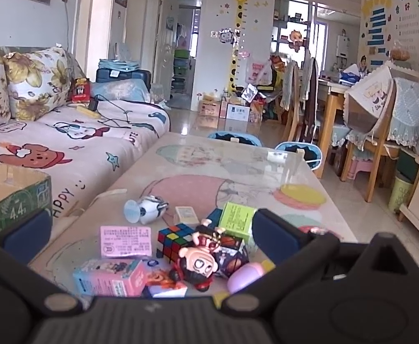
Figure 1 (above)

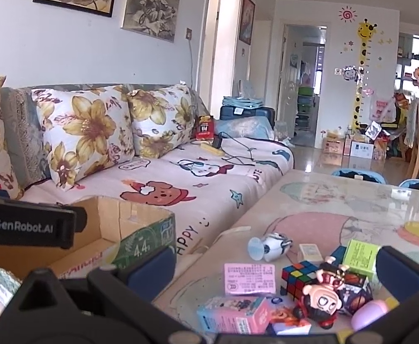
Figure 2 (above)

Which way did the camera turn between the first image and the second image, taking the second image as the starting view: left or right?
Right.
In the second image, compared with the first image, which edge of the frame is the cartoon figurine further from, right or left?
Left.
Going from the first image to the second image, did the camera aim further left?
Yes.
